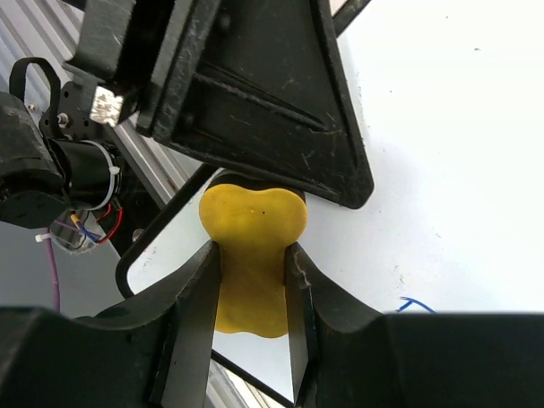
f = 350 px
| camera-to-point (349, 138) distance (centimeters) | 12.3 |
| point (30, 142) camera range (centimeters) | 23.3 |
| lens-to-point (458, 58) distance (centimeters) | 12.0 |
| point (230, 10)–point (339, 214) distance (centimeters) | 8.5 |
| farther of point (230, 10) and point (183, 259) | point (183, 259) |
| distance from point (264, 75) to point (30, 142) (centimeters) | 20.3 |
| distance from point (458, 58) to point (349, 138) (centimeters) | 4.5 |
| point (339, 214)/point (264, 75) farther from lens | point (339, 214) |
